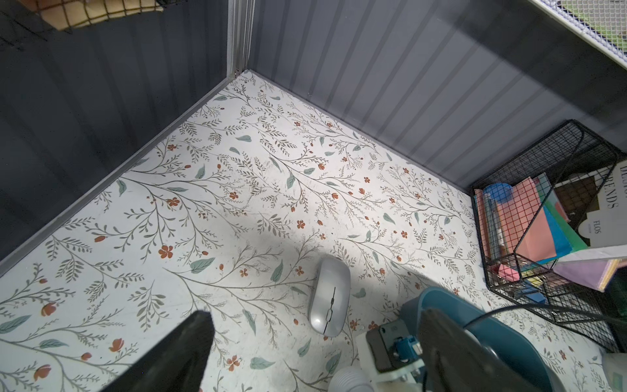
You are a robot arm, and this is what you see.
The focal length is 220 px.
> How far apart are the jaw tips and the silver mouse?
approximately 0.256 m
